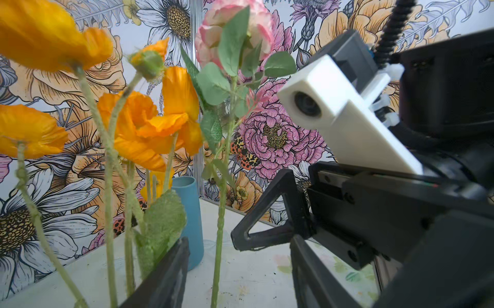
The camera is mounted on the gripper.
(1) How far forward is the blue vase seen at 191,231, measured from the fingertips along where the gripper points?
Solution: About 23.7 cm.
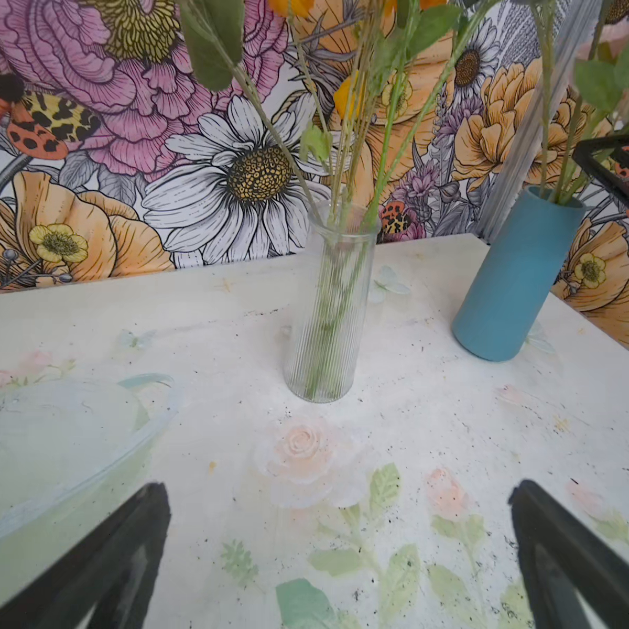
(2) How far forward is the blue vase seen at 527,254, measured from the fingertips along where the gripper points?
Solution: About 34.7 cm.
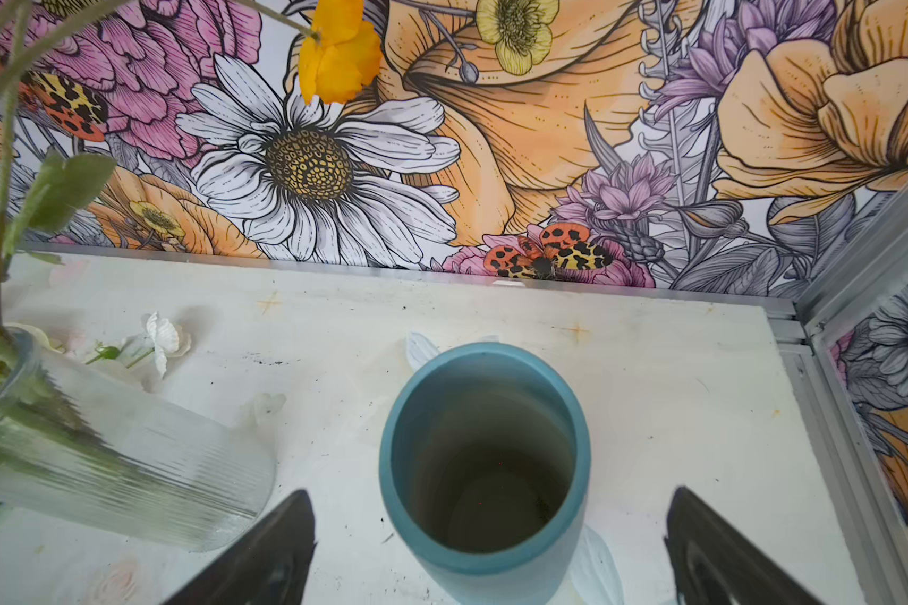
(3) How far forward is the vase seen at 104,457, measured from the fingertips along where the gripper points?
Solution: About 9.0 cm.
